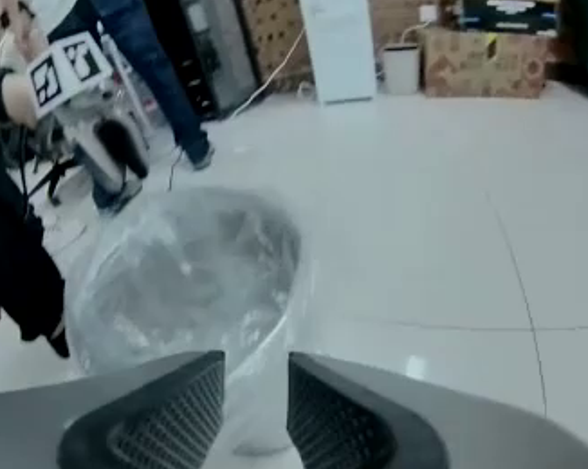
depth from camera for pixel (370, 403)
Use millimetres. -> 69 millimetres
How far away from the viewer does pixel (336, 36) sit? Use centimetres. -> 114.3 centimetres
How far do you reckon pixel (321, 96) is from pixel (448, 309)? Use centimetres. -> 127.0 centimetres
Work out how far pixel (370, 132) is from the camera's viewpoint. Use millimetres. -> 1043 millimetres
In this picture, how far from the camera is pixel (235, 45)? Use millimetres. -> 1489 millimetres
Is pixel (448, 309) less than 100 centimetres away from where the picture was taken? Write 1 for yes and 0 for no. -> 1
